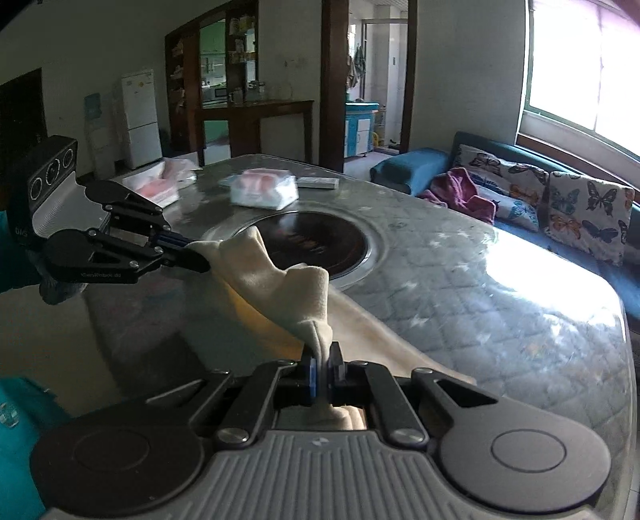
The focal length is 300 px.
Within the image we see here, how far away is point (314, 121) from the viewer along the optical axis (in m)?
2.467

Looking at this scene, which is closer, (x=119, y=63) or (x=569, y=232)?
(x=569, y=232)

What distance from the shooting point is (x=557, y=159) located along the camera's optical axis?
1.501 m

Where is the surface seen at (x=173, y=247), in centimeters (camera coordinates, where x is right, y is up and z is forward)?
(-12.7, 2.7, 23.8)

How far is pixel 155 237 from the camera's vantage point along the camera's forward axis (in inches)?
9.41

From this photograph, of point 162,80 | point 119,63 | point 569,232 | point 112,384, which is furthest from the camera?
point 162,80

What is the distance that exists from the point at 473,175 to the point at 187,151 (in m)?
3.945

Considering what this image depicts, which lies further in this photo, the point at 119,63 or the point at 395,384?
the point at 119,63

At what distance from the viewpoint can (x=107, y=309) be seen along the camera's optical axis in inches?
14.02

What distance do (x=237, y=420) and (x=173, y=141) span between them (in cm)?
512.0

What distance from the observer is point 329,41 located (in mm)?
1918

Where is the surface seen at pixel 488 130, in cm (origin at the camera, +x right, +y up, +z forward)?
(113.2, 98.5, 158.2)

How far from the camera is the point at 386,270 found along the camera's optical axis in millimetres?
445

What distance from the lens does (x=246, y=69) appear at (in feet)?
9.314

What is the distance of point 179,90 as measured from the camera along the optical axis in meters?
3.514

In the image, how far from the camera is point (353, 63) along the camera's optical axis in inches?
122.04

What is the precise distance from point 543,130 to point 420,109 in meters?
1.097

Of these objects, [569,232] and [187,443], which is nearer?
[187,443]

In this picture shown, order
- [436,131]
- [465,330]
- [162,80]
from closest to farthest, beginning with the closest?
[465,330]
[436,131]
[162,80]

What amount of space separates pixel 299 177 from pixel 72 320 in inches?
24.04

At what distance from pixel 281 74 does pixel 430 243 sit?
8.939ft

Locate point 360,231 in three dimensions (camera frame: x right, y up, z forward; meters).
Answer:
(0.075, 0.086, 0.543)

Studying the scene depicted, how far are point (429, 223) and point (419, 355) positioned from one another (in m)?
0.356
